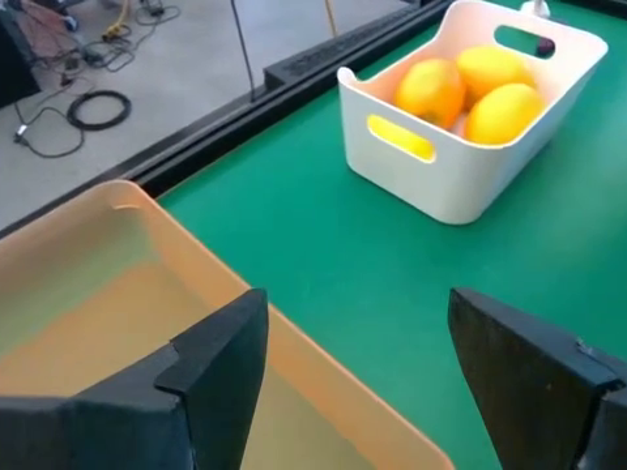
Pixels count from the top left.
Query: Is the tan tray at x=51, y=307 left or right of the gripper, and by how much?
1: right: 17.9 centimeters
2: left: 17.9 centimeters
Result: 2
Query: In the direction the gripper is pointing, how far off is the tan tray at x=51, y=307?
1: 13.8 centimeters
2: 7.6 centimeters
Result: 1
